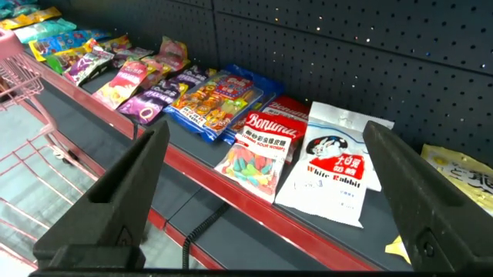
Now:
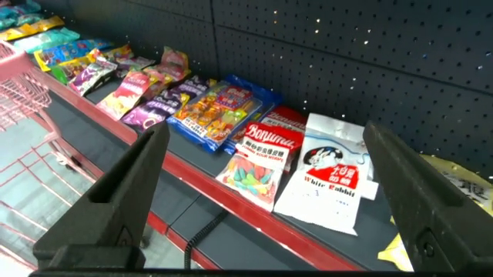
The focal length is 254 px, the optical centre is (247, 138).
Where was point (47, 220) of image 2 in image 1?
[43, 214]
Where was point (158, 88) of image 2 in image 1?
[155, 77]
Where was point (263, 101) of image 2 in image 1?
[264, 90]
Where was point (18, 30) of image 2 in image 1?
[13, 21]
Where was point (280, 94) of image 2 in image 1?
[282, 83]
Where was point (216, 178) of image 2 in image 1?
[215, 169]
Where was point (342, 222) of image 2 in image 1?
[347, 214]
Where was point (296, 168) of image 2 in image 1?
[298, 158]
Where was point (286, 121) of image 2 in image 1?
[288, 111]
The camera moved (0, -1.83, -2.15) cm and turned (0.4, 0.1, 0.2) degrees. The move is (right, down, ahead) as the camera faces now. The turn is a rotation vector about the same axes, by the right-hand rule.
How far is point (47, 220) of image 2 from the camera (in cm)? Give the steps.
Match in image 1: (43, 214)
Lens distortion: small
Without the rotation = (43, 214) rotated by (-0.4, -0.1, -0.2) degrees = (42, 217)
Shift in x = 42 - 47 = -5 px, too small to triangulate
Depth: about 95.3 cm
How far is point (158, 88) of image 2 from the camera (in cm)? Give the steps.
Match in image 1: (155, 77)
Lens distortion: small
Without the rotation = (155, 77) rotated by (-0.4, -0.1, -0.2) degrees = (154, 79)
Shift in y = 79 - 88 = -9 px, too small to triangulate
Depth: about 72.0 cm
